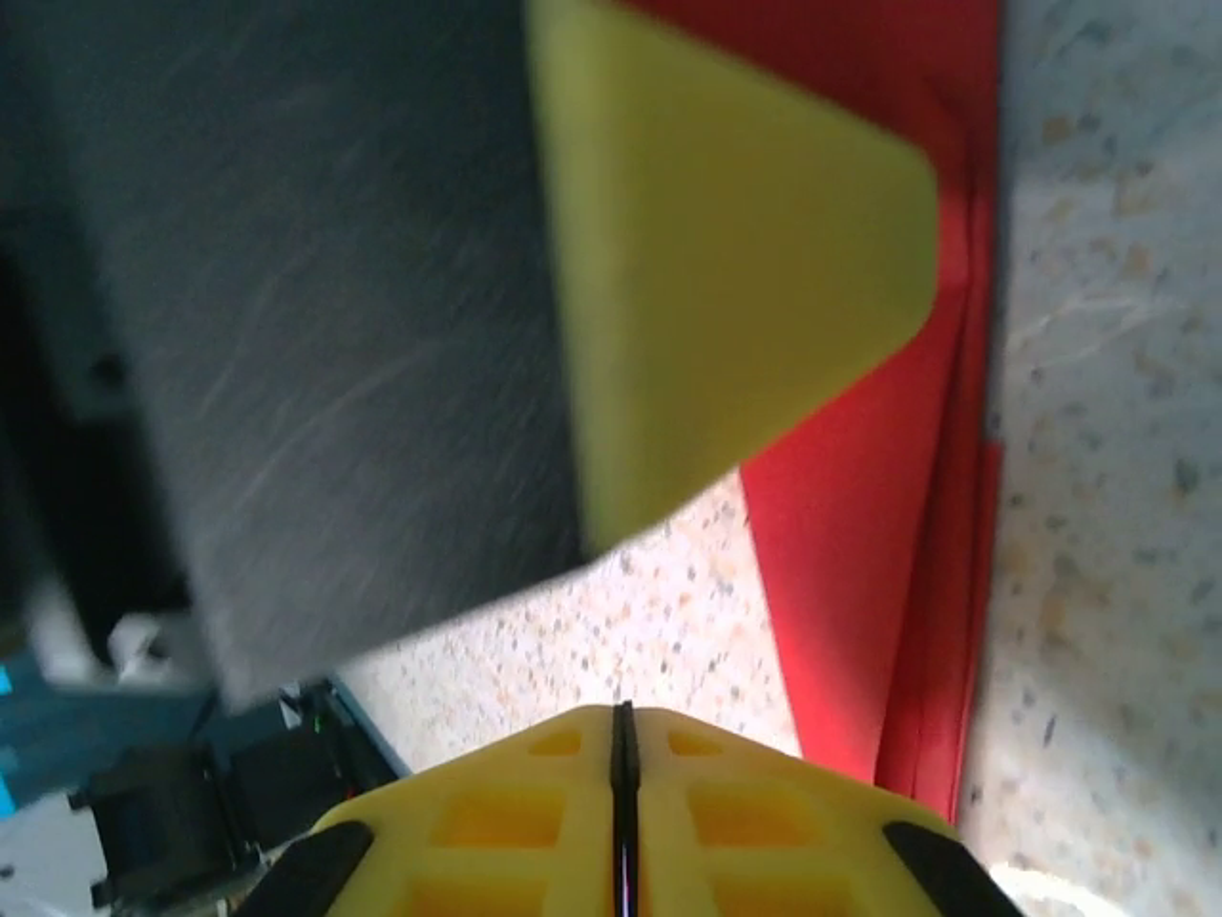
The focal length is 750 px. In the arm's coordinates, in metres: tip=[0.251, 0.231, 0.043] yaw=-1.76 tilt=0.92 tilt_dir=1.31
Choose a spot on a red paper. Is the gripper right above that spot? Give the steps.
Red paper: pixel (871, 501)
Spot straight below the gripper: (818, 635)
Gap right in the image ≈ 0.006 m
Gap up in the image ≈ 0.025 m
Image right, in the arm's axes = (cos(yaw), sin(yaw)) = (cos(-1.76), sin(-1.76)) = (-0.188, -0.982)
Image up, in the arm's axes = (-sin(yaw), cos(yaw)) = (0.982, -0.188)
Move = gap right × image right + gap up × image up = 0.006 × (-0.188, -0.982) + 0.025 × (0.982, -0.188) = (0.023, -0.011) m
Target = tip + move = (0.251, 0.231) + (0.023, -0.011) = (0.274, 0.220) m
Distance to move = √(0.023² + (-0.011)²) = 0.025 m
Lined up (within 0.02 m)? 0.025 ≥ 0.02, so no
